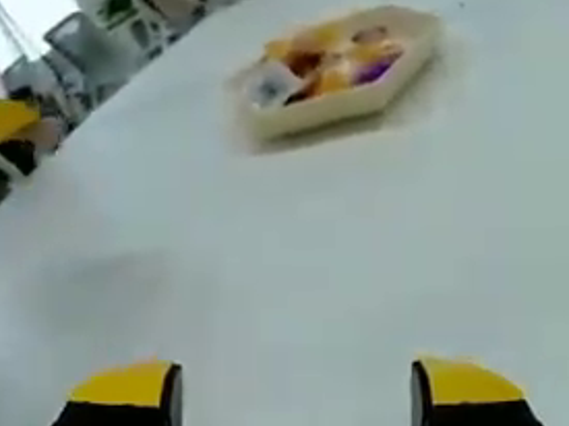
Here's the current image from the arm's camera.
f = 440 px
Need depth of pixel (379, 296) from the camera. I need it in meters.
It's 0.200 meters away.
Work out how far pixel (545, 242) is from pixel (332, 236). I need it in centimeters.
The distance is about 11.6 centimeters.
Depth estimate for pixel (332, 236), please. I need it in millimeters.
About 246 millimeters.
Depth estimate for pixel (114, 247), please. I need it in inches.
13.8 inches or so.
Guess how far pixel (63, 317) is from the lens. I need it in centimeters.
The camera is 30.0 centimeters from pixel (63, 317).
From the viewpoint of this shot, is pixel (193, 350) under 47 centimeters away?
yes
